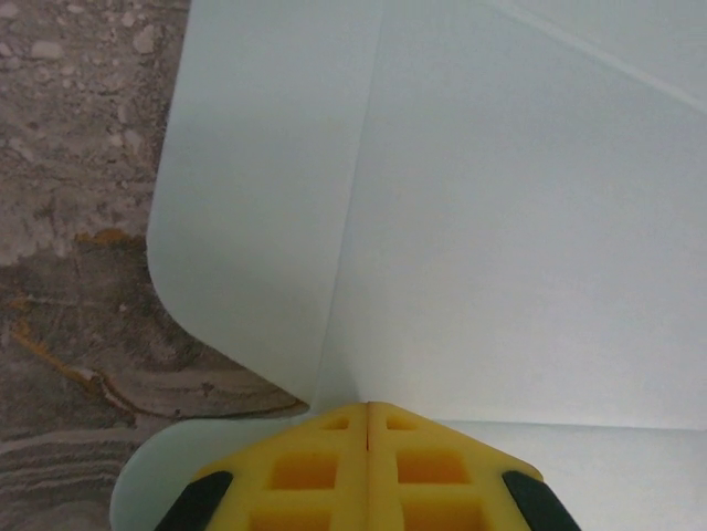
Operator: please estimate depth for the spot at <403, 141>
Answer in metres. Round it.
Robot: Around 0.10 metres.
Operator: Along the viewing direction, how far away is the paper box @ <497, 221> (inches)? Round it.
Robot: Its depth is about 4 inches.
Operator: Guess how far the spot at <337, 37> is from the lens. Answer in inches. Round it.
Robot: Close to 4 inches.
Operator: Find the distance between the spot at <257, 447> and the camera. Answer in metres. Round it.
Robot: Estimated at 0.07 metres.
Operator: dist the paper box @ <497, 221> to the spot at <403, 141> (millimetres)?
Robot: It comes to 32 millimetres.
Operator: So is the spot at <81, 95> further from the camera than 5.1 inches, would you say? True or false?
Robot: False.
